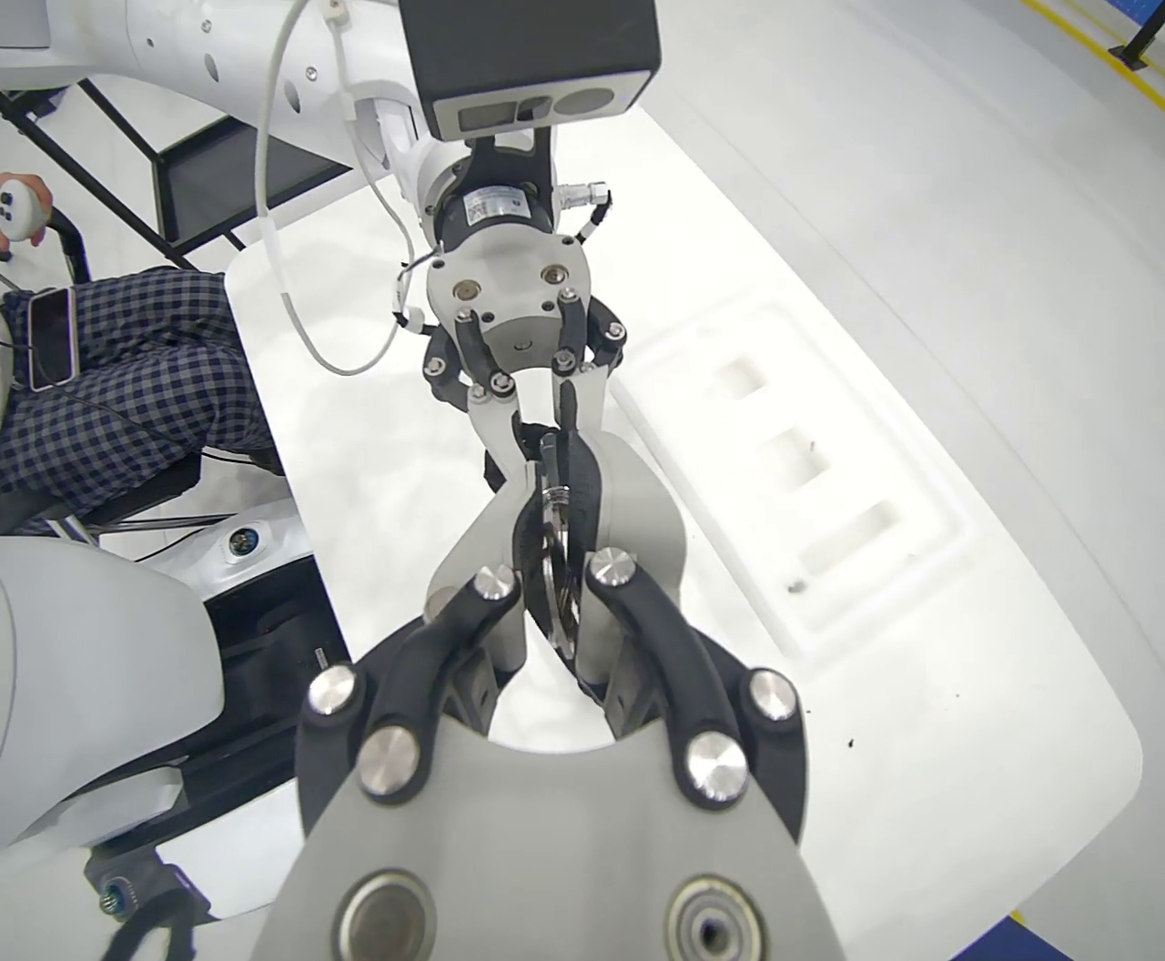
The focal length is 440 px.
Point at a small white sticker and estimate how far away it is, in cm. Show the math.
Location: (491, 201)
Endpoints: (465, 208), (527, 199)
Size in pixels = sqrt((527 - 465)^2 + (208 - 199)^2) = 63 px
Actual size ≈ 3.0 cm
Distance from the camera = focal length * actual size / size in pixels = 440 * 3.0 / 63 = 21.0 cm
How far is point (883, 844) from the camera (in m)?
0.329
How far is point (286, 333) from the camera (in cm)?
49.9
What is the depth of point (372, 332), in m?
0.493
